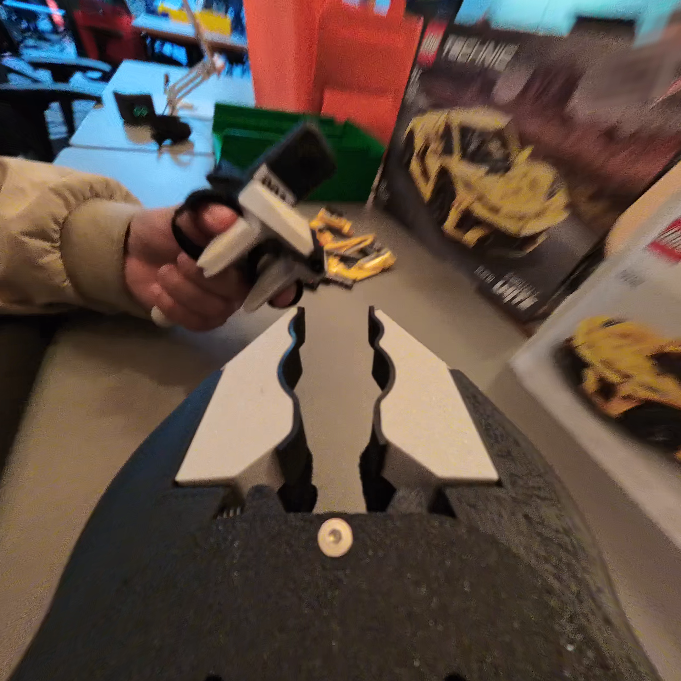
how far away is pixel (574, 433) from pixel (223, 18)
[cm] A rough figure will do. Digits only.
374
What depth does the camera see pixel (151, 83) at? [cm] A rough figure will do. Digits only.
105
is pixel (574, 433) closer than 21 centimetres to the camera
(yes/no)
no
